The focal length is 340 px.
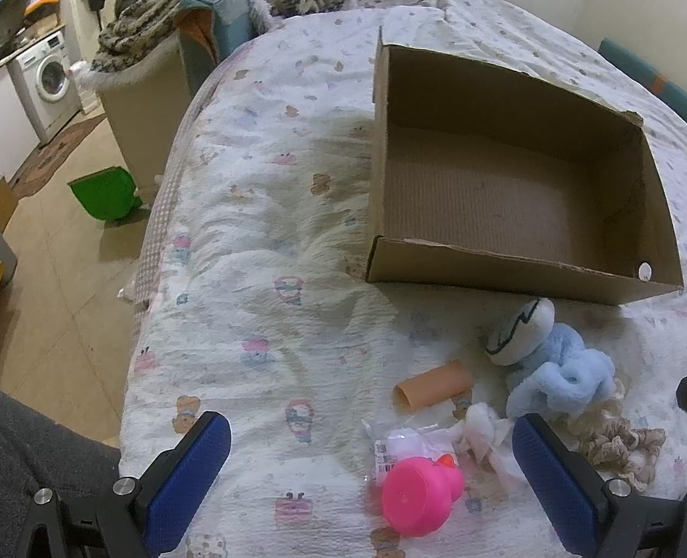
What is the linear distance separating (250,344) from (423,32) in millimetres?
960

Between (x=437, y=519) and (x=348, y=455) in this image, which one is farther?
(x=348, y=455)

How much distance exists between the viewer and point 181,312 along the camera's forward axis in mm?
230

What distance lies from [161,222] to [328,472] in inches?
11.97

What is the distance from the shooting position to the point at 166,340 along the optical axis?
218mm

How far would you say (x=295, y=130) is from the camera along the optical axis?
37.9 centimetres

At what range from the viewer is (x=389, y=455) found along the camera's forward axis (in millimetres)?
180

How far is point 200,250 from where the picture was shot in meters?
0.28

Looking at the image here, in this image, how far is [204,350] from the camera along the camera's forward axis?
0.22m

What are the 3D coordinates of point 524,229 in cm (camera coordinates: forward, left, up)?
(29.3, -17.5, 5.3)

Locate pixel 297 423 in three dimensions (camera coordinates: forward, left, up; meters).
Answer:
(0.206, 0.031, -0.094)

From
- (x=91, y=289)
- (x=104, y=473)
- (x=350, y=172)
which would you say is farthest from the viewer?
(x=91, y=289)

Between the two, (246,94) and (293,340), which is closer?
(293,340)

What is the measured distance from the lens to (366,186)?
333 millimetres

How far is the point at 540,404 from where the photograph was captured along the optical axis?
0.16 metres

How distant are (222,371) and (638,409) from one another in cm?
33.6

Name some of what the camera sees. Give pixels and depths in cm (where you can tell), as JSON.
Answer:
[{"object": "printed bedspread", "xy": [278, 250], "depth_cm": 29.2}, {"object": "white rolled sock", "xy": [521, 329], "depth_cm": 19.1}, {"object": "clear packet", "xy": [409, 442]}, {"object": "orange tube", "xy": [434, 384], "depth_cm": 21.2}]

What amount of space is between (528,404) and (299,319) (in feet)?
0.53
